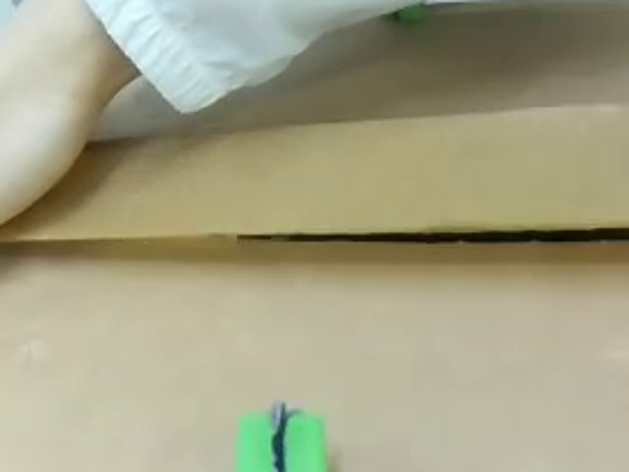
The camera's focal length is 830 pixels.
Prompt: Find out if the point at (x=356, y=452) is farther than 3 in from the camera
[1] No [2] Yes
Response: 2

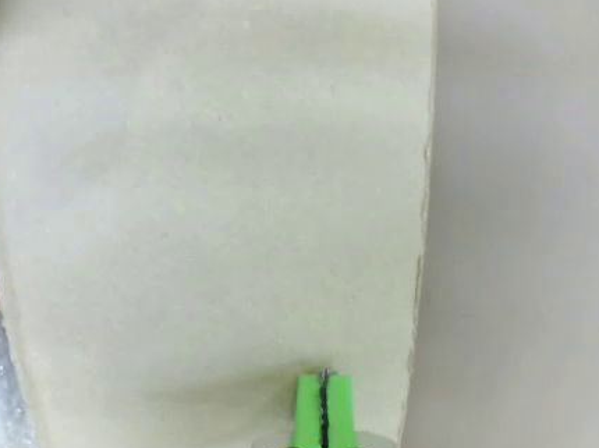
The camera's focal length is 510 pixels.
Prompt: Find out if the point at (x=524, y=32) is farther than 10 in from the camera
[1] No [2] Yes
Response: 1

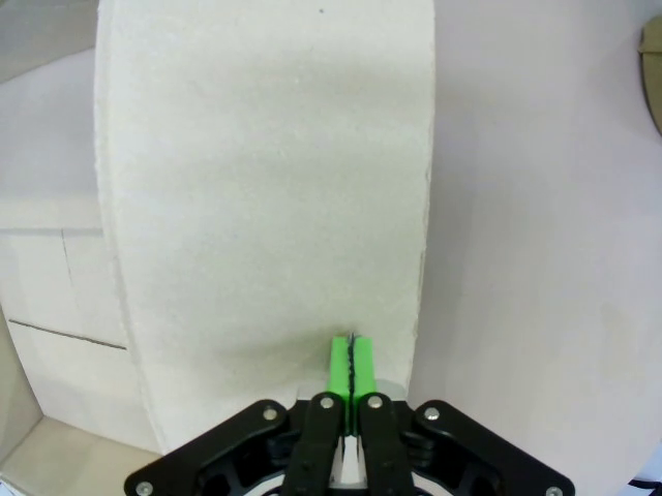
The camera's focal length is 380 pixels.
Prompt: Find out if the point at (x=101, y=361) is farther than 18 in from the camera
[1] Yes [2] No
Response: 2

